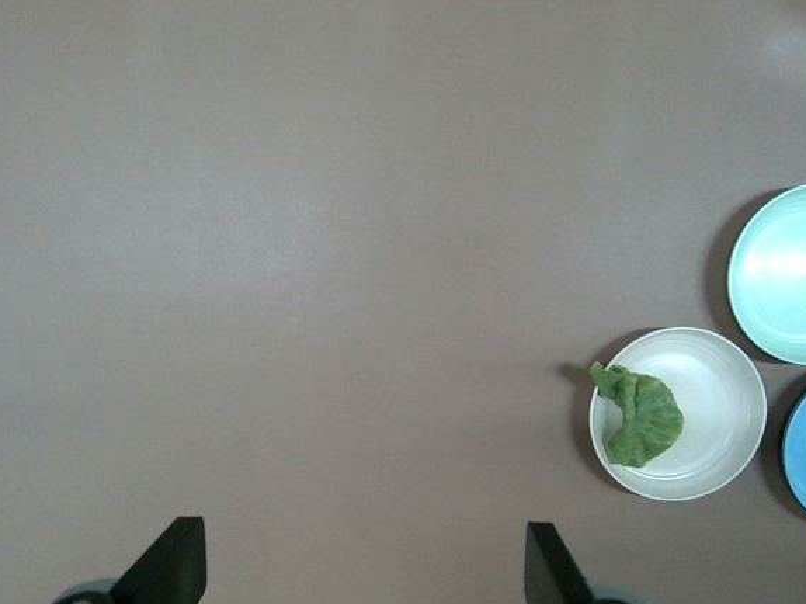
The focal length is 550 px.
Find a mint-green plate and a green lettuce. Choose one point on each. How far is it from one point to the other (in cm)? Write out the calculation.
Mint-green plate: pixel (787, 260), depth ≈ 60.1 cm
Green lettuce: pixel (653, 417), depth ≈ 61.9 cm
Difference across the image ≈ 22.7 cm
Depth difference = 61.9 − 60.1 = 1.8 cm
Total distance = √(difference across the image² + depth difference²) = √(22.7² + 1.8²) = 22.8 cm
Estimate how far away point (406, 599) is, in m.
0.654
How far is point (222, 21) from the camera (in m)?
0.587
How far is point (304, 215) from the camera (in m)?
0.609
